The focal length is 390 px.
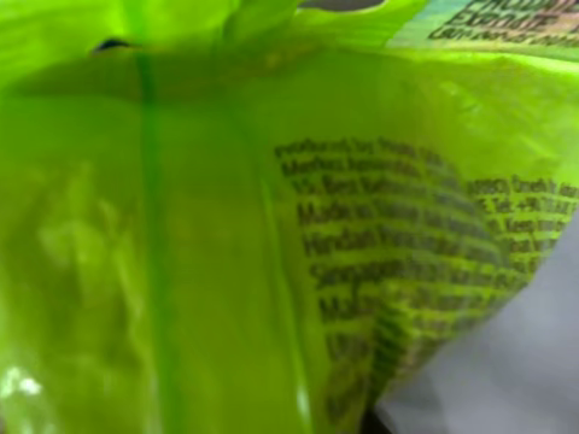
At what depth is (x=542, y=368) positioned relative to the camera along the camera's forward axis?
0.343 feet

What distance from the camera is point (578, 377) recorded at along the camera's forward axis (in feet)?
0.34

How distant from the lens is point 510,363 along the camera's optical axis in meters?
0.11

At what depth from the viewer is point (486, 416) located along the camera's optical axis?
0.359 feet

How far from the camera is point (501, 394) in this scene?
0.354 ft

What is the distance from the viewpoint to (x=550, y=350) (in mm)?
104

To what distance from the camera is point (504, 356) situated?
0.11 metres

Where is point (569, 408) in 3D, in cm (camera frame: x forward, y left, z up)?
(10.4, -7.1, -4.9)

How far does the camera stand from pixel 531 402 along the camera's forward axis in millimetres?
106

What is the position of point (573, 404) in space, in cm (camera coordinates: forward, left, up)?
(10.4, -7.1, -4.7)

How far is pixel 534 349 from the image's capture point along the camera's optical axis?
0.10m
